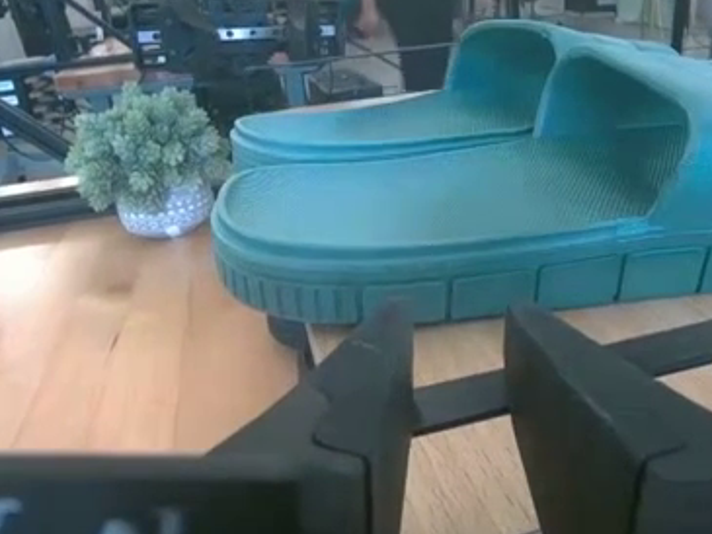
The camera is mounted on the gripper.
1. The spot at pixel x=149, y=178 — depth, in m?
0.593 meters
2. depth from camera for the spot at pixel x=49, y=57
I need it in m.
2.249 meters
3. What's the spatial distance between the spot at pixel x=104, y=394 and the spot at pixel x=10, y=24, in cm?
232.3 centimeters
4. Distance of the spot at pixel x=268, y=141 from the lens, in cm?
25.9 centimeters
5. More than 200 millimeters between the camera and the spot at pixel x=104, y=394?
yes
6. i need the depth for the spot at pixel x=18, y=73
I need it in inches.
80.3 inches
